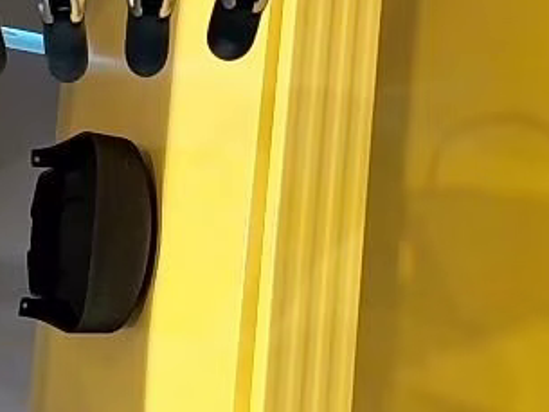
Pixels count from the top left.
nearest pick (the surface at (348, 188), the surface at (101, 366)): The surface at (348, 188)
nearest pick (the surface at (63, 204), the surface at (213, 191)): The surface at (213, 191)
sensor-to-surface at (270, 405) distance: 250 mm
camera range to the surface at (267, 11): 256 mm
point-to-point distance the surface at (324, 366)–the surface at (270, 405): 29 mm
